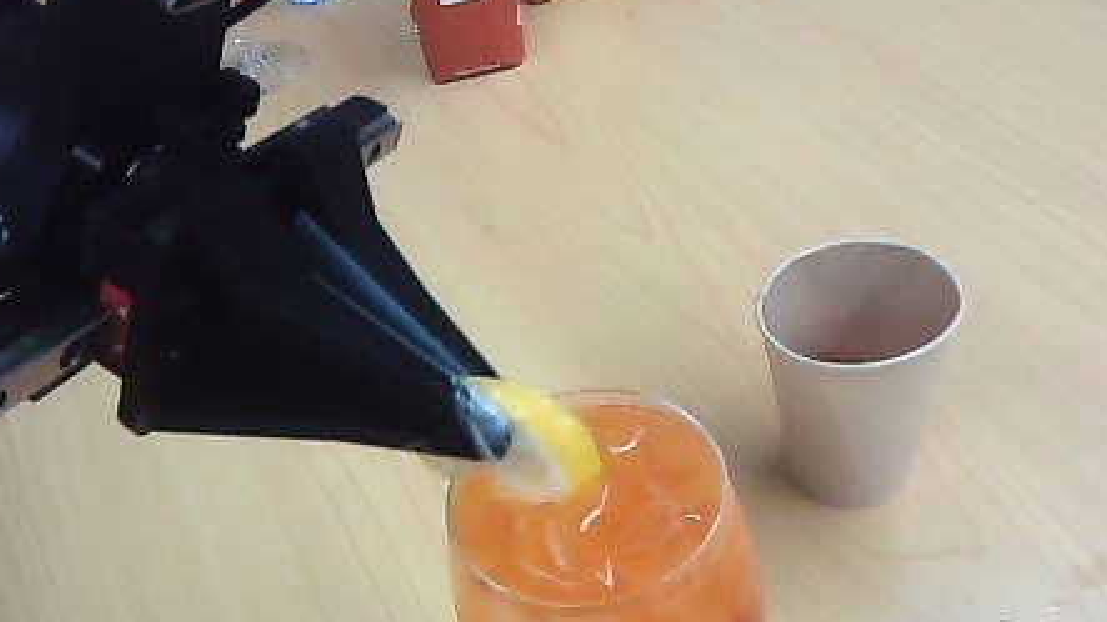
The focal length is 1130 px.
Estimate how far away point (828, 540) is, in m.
0.481
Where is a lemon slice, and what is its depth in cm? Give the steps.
Location: (551, 458)
Opposite edges: (524, 385), (557, 495)
Apparent size = sqrt((557 - 524)^2 + (495 - 385)^2) = 115 px
Real size ≈ 2.6 cm
Distance from the camera = focal length * real size / apparent size = 1130 * 2.6 / 115 = 25.5 cm
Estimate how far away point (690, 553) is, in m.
0.240
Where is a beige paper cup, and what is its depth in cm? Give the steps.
Location: (860, 315)
Opposite edges: (800, 484), (883, 241)
Apparent size = sqrt((883 - 800)^2 + (484 - 241)^2) = 257 px
Real size ≈ 10.6 cm
Distance from the camera = focal length * real size / apparent size = 1130 * 10.6 / 257 = 46.6 cm
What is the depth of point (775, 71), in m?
0.726
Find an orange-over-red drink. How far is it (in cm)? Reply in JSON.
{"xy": [610, 608], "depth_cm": 23.8}
